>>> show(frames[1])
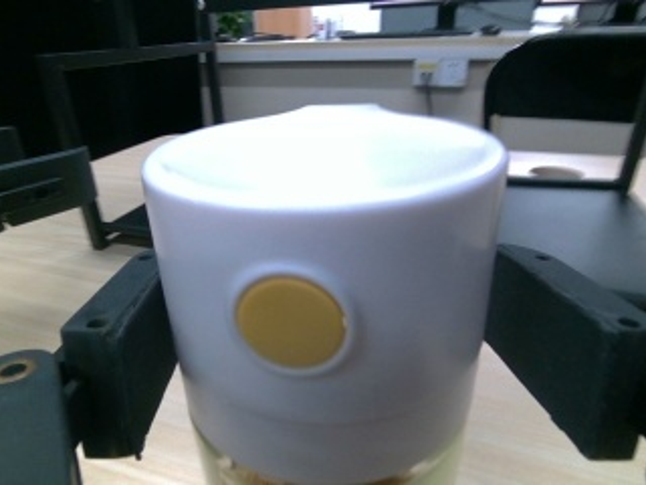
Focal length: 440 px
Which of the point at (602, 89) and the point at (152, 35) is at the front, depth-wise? the point at (602, 89)
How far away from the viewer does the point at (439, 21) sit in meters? 1.83 metres
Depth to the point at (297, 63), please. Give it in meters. 1.64 metres
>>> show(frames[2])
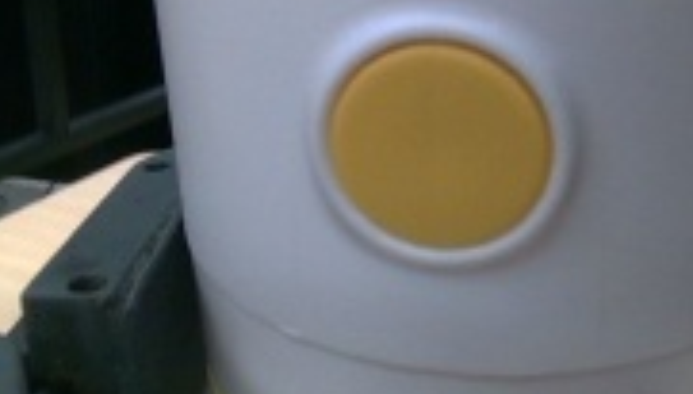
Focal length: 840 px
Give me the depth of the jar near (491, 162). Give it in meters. 0.06 metres
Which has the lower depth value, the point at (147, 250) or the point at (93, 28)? the point at (147, 250)
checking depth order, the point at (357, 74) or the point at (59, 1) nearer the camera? the point at (357, 74)
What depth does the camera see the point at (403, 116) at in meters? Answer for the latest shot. 0.06 metres
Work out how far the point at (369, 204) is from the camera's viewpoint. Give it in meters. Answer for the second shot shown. 0.06 metres
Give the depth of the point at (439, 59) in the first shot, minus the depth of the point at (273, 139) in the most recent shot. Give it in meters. 1.42 metres
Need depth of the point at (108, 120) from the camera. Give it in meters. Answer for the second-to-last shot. 1.58 metres
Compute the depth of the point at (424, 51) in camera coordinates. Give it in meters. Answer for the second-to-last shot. 1.49 metres
